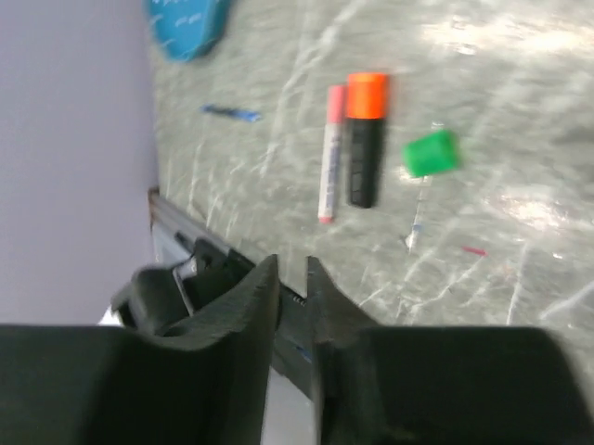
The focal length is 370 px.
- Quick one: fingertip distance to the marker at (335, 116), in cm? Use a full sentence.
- The gap from the gripper tips to the marker at (335, 116) is around 19.2 centimetres.
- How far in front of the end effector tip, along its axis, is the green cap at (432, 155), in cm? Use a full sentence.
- The forward offset of the green cap at (432, 155) from the gripper's fingertips along the gripper's axis is 10.9 centimetres.
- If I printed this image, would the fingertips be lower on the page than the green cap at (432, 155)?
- Yes.
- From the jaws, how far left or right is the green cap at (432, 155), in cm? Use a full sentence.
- Laterally, the green cap at (432, 155) lies away from the gripper tips by 9.0 centimetres right.
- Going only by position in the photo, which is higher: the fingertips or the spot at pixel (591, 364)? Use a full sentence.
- In the photo, the fingertips appear higher than the spot at pixel (591, 364).
